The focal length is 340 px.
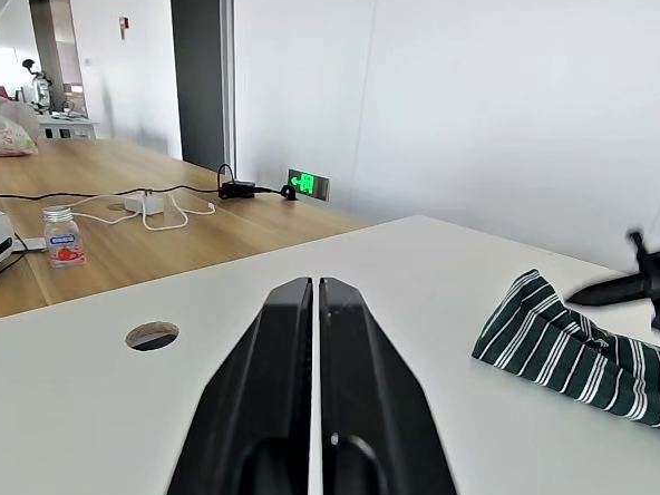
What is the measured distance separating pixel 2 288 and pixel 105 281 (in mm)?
106

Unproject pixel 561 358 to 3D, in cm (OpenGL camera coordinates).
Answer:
(23.3, -11.2, -33.7)

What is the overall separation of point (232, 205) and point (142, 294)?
455 millimetres

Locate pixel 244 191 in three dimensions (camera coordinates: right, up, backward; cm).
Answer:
(-23.0, 15.0, -91.7)

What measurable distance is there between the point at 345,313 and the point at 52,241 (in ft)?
1.79

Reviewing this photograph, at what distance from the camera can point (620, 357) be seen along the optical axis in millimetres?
354

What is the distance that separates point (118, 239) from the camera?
57.1cm

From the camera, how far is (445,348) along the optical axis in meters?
0.36

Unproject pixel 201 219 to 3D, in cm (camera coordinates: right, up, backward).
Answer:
(-27.1, 5.9, -71.2)

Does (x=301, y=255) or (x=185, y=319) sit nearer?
(x=185, y=319)

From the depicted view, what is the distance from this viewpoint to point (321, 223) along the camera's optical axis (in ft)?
2.58

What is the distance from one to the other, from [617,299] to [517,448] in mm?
197

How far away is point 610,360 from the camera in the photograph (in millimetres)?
345

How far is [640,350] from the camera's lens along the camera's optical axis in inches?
14.25

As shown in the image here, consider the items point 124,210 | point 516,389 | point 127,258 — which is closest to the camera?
point 516,389

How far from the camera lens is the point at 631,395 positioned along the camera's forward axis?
0.991 feet

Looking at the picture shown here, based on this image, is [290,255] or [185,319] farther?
[290,255]

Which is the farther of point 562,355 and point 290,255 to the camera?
point 290,255

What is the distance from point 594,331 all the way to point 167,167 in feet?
3.82

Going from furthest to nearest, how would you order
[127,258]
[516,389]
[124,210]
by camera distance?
[124,210], [127,258], [516,389]

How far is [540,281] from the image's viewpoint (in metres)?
0.37

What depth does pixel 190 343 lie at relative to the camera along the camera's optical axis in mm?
336
